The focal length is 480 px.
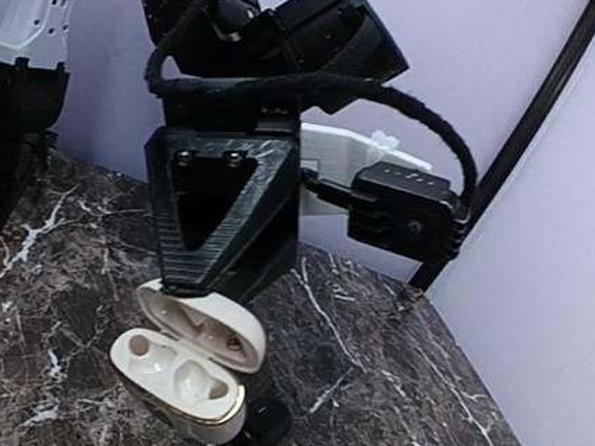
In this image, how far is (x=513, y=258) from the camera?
78.6 centimetres

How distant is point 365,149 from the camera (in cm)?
22.6

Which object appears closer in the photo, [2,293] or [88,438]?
[88,438]

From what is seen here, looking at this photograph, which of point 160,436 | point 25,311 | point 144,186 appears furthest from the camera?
point 144,186

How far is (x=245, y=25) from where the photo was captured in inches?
10.85

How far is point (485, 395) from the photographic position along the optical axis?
0.665 metres

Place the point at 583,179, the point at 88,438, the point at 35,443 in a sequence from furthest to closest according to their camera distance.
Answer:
the point at 583,179 → the point at 88,438 → the point at 35,443

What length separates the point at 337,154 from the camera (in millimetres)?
230

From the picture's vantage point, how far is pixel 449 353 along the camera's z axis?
2.377ft

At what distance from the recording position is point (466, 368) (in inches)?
27.77

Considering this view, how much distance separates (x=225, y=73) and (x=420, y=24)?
54.5 centimetres

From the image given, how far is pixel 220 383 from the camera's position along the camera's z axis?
0.494 feet

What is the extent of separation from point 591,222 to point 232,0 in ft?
2.148

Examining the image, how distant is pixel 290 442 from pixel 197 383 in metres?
0.264

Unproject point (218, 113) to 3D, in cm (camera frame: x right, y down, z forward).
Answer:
(-3.5, -5.0, 21.0)

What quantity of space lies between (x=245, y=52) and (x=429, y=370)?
52.0 centimetres

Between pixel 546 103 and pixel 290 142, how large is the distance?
80.0 cm

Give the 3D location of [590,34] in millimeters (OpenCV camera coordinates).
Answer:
(564, -364, 755)

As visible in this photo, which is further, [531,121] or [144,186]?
[531,121]

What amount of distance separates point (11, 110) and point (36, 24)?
0.083m

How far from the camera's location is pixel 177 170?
0.639 ft

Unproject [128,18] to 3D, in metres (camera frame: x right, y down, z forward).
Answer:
(-0.222, -0.285, 0.587)

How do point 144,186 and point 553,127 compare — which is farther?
point 553,127
